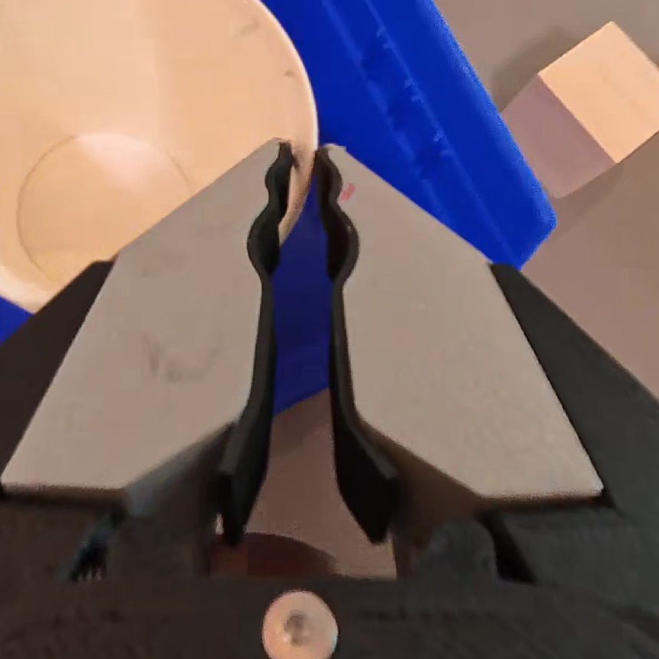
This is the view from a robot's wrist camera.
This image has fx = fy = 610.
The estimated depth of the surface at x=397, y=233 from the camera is 10.1 centimeters.
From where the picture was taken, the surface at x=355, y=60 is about 23.6 centimeters away.
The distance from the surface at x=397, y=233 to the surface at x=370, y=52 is 15.6 centimeters.
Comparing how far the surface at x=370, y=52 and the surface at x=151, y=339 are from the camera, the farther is the surface at x=370, y=52.
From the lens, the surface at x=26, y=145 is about 15.6 centimeters away.
